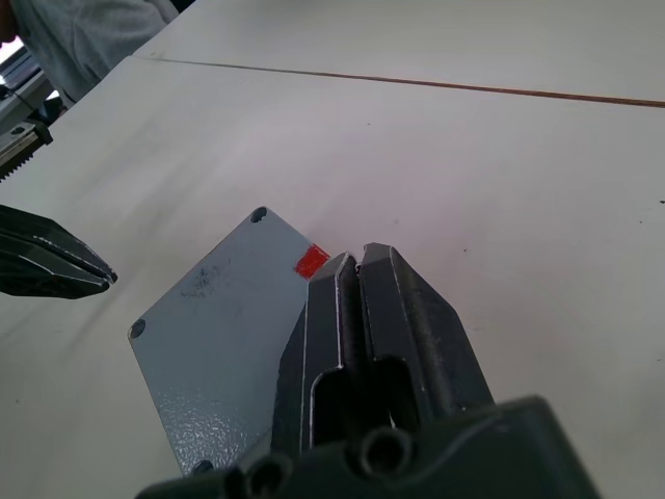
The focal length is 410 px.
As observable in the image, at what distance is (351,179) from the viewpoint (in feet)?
0.75

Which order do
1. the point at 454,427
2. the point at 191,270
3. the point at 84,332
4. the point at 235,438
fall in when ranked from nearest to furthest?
the point at 454,427 → the point at 235,438 → the point at 191,270 → the point at 84,332

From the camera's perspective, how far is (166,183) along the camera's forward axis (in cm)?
28.1

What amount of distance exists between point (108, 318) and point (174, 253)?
0.155 ft

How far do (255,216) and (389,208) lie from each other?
79 millimetres

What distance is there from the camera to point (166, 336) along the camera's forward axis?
0.13 m

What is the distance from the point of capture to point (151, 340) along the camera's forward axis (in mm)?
131

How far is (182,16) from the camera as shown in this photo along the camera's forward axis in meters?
0.57

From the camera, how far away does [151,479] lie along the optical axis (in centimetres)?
13.1

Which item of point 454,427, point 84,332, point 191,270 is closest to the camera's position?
point 454,427

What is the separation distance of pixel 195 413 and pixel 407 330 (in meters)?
0.07

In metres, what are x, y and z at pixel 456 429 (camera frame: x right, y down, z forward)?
(0.016, 0.023, 0.052)

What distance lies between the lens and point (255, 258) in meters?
0.13

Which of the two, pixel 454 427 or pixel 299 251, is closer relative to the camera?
pixel 454 427

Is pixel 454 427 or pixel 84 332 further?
pixel 84 332

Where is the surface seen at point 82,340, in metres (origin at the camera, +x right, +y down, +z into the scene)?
(-0.129, 0.047, 0.204)

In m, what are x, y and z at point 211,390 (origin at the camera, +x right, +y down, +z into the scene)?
(-0.033, 0.038, 0.107)

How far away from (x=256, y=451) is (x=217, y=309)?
1.71 inches

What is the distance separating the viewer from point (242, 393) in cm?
10.4

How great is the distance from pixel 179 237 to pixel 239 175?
0.06m

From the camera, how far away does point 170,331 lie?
0.13 m

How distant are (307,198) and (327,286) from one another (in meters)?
0.15

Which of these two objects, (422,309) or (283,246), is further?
(283,246)
